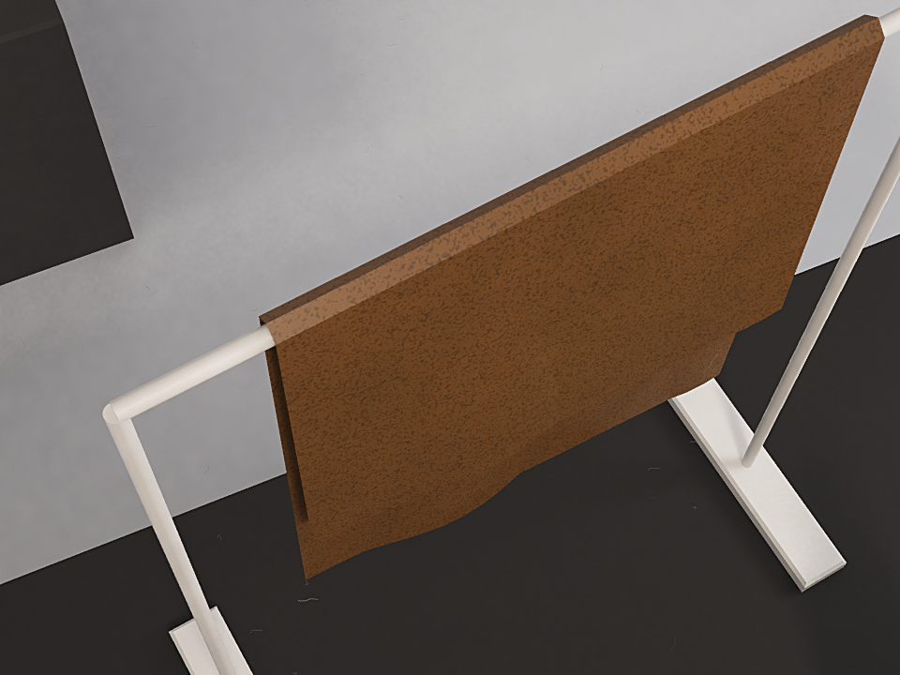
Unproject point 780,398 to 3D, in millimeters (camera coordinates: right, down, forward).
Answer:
(178, 33, 859)

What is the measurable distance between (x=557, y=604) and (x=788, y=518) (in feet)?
0.48

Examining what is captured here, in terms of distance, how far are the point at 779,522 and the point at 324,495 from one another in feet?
1.36

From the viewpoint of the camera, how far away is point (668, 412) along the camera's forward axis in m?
0.98

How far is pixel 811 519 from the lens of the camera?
93.6 centimetres

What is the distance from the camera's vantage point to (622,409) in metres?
0.76

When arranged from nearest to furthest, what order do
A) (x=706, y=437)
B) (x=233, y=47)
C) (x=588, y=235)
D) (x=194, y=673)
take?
(x=588, y=235), (x=194, y=673), (x=706, y=437), (x=233, y=47)

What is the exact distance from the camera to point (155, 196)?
1744mm

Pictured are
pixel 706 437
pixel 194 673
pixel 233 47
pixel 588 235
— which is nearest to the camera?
pixel 588 235

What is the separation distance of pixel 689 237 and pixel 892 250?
0.50 metres

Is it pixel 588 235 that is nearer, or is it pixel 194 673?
pixel 588 235

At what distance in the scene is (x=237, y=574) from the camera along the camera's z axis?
928mm

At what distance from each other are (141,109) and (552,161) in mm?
466

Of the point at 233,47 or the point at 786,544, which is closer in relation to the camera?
the point at 786,544

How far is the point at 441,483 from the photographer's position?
25.45 inches

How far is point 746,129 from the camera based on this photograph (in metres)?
0.53

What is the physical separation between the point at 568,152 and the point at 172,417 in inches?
20.76

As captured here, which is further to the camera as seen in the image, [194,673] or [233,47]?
[233,47]

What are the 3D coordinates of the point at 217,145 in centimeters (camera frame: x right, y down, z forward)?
(-25.9, -21.3, 177.4)

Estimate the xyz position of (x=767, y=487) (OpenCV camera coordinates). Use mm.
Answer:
(188, 89, 945)

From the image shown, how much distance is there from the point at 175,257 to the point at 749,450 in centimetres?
92.4

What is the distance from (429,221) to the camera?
1.74m

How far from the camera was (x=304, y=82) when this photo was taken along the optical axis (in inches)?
71.41
